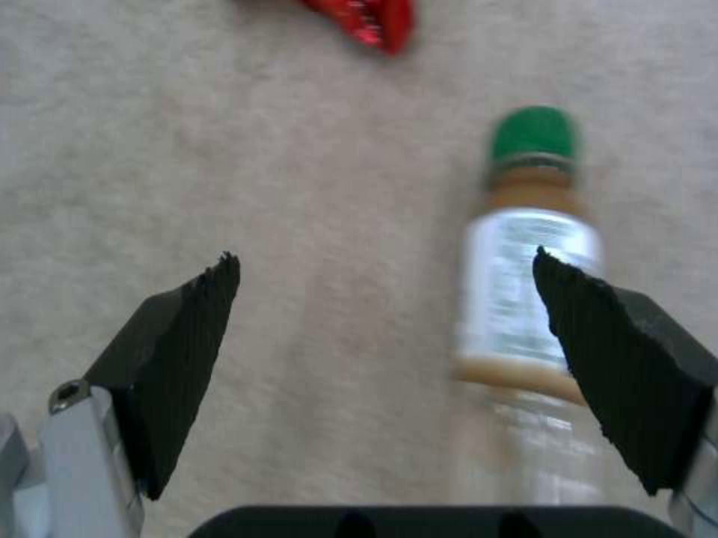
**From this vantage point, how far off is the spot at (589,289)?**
9.8cm

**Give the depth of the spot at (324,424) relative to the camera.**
17.3cm

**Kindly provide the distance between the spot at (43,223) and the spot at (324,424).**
17.2cm

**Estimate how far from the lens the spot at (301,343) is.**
18.0cm

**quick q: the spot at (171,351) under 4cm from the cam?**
No

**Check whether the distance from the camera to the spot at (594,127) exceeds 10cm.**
Yes

